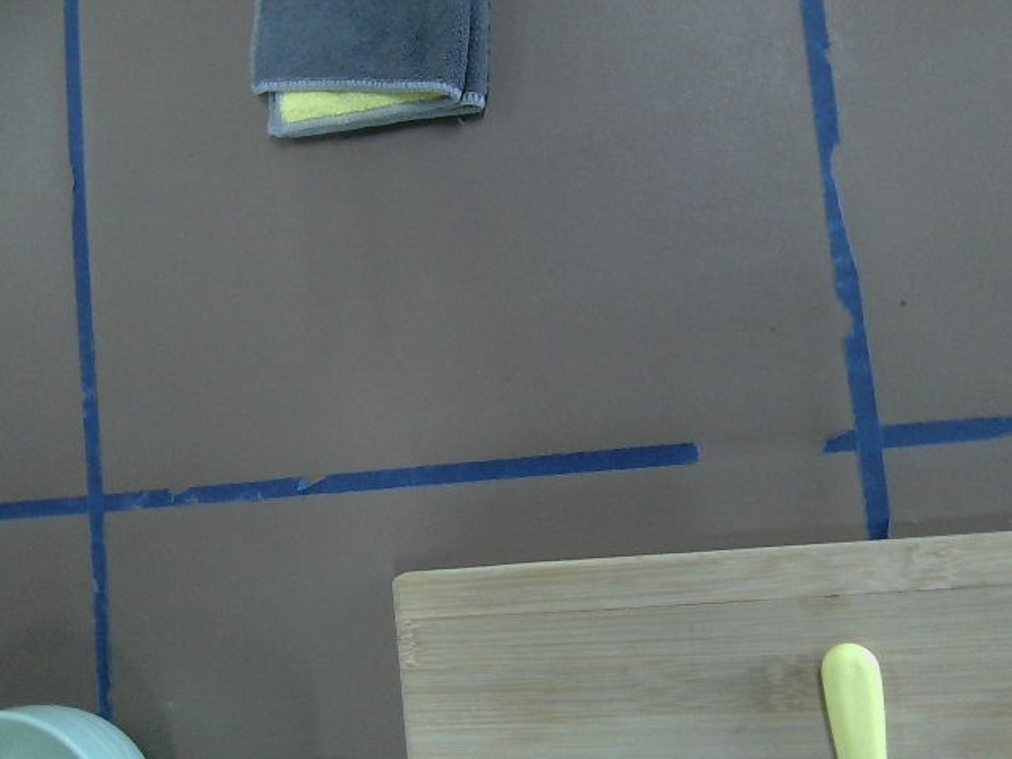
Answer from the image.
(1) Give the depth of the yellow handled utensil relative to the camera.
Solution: 29.3 cm
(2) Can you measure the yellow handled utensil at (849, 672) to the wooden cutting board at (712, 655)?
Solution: 5.4 cm
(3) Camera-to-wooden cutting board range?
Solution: 31.4 cm
